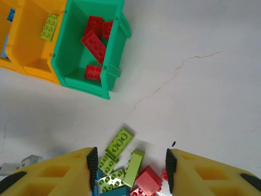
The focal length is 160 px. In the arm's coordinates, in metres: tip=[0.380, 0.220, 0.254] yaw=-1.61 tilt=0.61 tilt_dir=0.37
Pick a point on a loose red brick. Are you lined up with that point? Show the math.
Loose red brick: pixel (147, 179)
Where the gripper would land if it went straight down: (162, 124)
Gap right in the picture ≈ -0.025 m
Gap up in the picture ≈ -0.100 m
Picture right, in the arm's axes = (cos(yaw), sin(yaw)) = (cos(-1.61), sin(-1.61)) = (-0.039, -0.999)
Picture up, in the arm's axes = (-sin(yaw), cos(yaw)) = (0.999, -0.039)
Move = gap right × picture right + gap up × picture up = -0.025 × (-0.039, -0.999) + (-0.100) × (0.999, -0.039) = (-0.099, 0.029) m
New position = tip + move = (0.380, 0.220) + (-0.099, 0.029) = (0.281, 0.249) m
Distance to move = √((-0.099)² + 0.029²) = 0.103 m
Lined up (within 0.02 m)? 0.103 ≥ 0.02, so no
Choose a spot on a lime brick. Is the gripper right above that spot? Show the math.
Lime brick: pixel (49, 26)
Where the gripper would land if it went straight down: (162, 124)
Gap right in the picture ≈ -0.269 m
Gap up in the picture ≈ 0.231 m
Picture right, in the arm's axes = (cos(yaw), sin(yaw)) = (cos(-1.61), sin(-1.61)) = (-0.039, -0.999)
Picture up, in the arm's axes = (-sin(yaw), cos(yaw)) = (0.999, -0.039)
Move = gap right × picture right + gap up × picture up = -0.269 × (-0.039, -0.999) + 0.231 × (0.999, -0.039) = (0.241, 0.260) m
New position = tip + move = (0.380, 0.220) + (0.241, 0.260) = (0.621, 0.480) m
Distance to move = √(0.241² + 0.260²) = 0.355 m
Lined up (within 0.02 m)? 0.355 ≥ 0.02, so no
